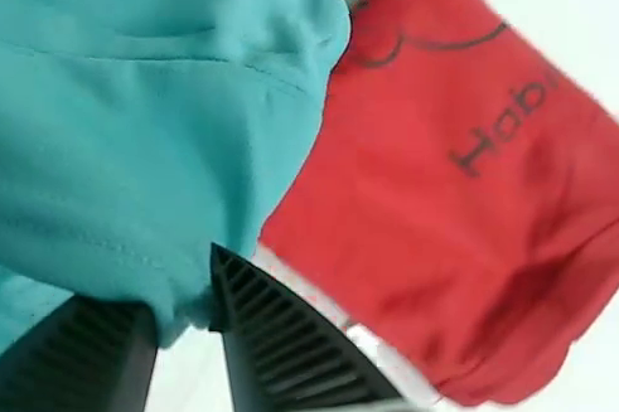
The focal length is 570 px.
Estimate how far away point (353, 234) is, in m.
0.23
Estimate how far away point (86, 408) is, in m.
0.08
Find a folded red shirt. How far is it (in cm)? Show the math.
Pixel: (469, 213)
Edges: (348, 315), (557, 68)
Span in pixels = sqrt((557 - 348)^2 + (315 - 68)^2) = 324 px
Real span: about 13.6 cm
Depth = focal length * real span / span in pixels = 570 * 13.6 / 324 = 23.9 cm
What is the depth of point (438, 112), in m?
0.23
